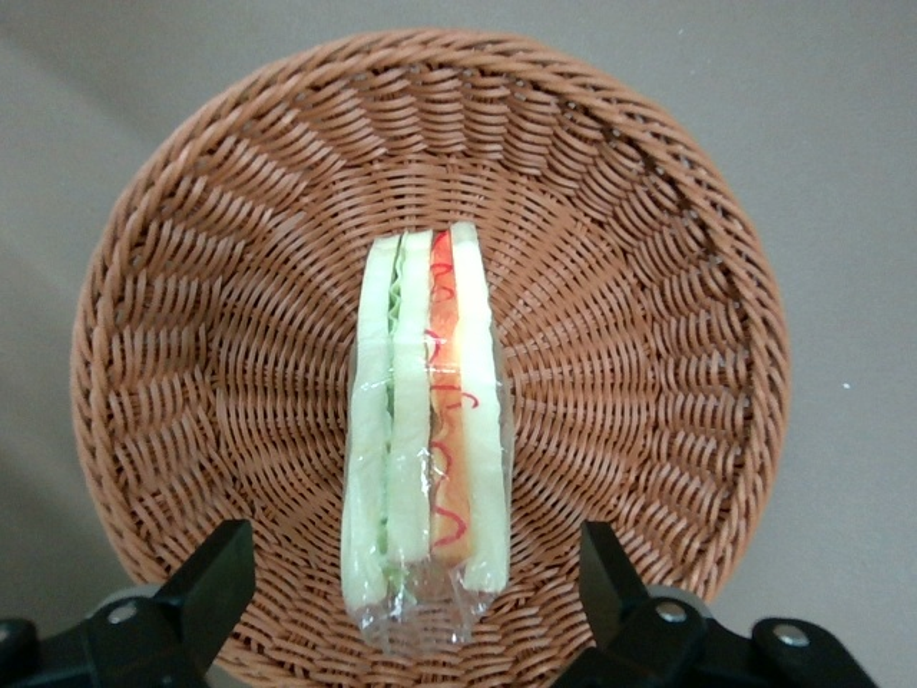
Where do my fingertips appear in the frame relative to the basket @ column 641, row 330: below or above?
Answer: Below.
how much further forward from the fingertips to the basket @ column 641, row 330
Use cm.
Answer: 10.9 cm.
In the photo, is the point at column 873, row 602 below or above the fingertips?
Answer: Below.
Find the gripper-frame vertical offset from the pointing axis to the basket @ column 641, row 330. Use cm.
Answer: Up 4.5 cm.
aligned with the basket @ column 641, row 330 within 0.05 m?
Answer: No.
